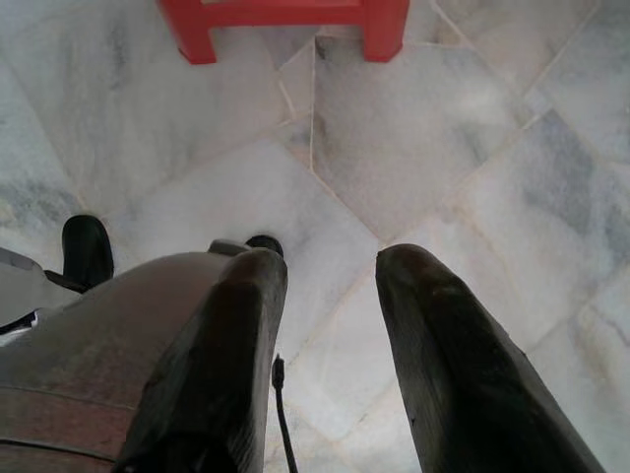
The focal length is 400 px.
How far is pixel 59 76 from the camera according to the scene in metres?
0.633

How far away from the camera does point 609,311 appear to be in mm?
643

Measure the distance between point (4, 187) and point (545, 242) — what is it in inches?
34.78

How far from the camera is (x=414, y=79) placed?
2.046 ft

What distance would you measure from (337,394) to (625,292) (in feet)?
1.636

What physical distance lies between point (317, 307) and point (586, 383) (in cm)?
46.3

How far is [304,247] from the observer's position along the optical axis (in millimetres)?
640

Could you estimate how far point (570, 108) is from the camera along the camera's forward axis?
2.047 feet

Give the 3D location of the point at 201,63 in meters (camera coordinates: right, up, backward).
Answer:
(-0.177, 0.263, -0.622)

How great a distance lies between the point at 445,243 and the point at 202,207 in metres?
0.394

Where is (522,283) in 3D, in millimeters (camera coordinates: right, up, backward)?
(337, -84, -641)

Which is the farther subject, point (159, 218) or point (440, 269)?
point (159, 218)

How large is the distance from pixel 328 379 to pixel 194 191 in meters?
0.376

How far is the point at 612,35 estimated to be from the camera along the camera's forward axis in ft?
2.023

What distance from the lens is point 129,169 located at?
25.11 inches

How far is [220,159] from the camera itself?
634 millimetres

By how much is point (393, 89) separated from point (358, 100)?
0.186 feet

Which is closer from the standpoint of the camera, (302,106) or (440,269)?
(440,269)

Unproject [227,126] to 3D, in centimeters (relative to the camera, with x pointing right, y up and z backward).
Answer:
(-13.7, 16.6, -63.1)

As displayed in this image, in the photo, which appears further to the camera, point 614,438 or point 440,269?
point 614,438

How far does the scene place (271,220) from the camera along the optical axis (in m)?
0.638
